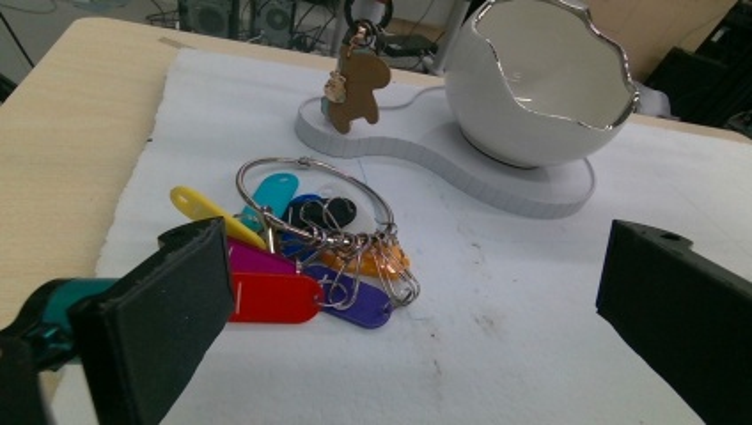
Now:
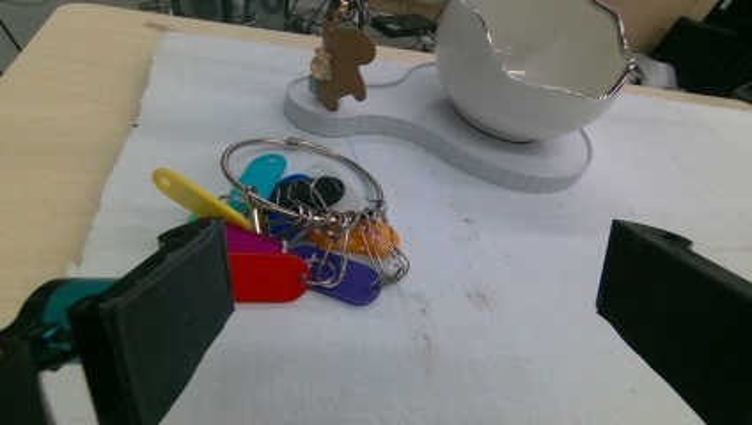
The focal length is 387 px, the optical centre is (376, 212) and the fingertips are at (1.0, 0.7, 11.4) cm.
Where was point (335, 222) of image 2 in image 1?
[348, 244]
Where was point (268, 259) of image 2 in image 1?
[281, 279]
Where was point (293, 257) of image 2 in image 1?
[306, 278]
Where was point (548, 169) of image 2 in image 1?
[553, 195]
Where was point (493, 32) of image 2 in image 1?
[503, 61]
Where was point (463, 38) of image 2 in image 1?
[474, 65]
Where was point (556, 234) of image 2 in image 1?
[560, 260]
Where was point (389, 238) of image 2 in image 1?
[399, 261]
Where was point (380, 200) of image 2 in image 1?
[390, 223]
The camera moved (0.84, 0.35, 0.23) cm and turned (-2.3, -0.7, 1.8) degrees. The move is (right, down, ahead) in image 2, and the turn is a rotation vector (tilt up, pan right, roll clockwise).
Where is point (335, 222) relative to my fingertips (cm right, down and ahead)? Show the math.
In image 1: (348, 244)
Lens distortion: small
With the camera's turn undone = (348, 244) rotated by (2.3, 0.7, -1.8) degrees = (354, 229)
Parallax in x = 354 − 335 = 19 px
Pixels from centre = 354 − 376 = -22 px
Depth = (focal length × move right − pixels from centre × move ahead) / parallax = (387 × 0.84 − (-22) × 0.23) / 19 = (325.08 − (-5.06)) / 19 = 330.14 / 19 = 17.4 cm
Right of the camera = (x − centre x) × depth / focal length = (335 − 376) × 17.4 / 387 = -1.8 cm
Down from the camera = (y − centre y) × depth / focal length = (222 − 212) × 17.4 / 387 = 0.4 cm
Offset = (right, down, depth) − fingertips = (-1.8, 0.4, 17.4) − (1.0, 0.7, 11.4) = (-2.8, -0.3, 6.0) cm
Between the fingers? no
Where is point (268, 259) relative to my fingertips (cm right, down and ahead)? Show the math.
In image 1: (281, 279)
Lens distortion: small
With the camera's turn undone = (281, 279) rotated by (2.3, 0.7, -1.8) degrees = (288, 266)
Parallax in x = 288 − 268 = 20 px
Pixels from centre = 288 − 376 = -88 px
Depth = (focal length × move right − pixels from centre × move ahead) / parallax = (387 × 0.84 − (-88) × 0.23) / 20 = (325.08 − (-20.24)) / 20 = 345.32 / 20 = 17.3 cm
Right of the camera = (x − centre x) × depth / focal length = (268 − 376) × 17.3 / 387 = -4.8 cm
Down from the camera = (y − centre y) × depth / focal length = (259 − 212) × 17.3 / 387 = 2.1 cm
Offset = (right, down, depth) − fingertips = (-4.8, 2.1, 17.3) − (1.0, 0.7, 11.4) = (-5.8, 1.4, 5.9) cm
Between the fingers? no
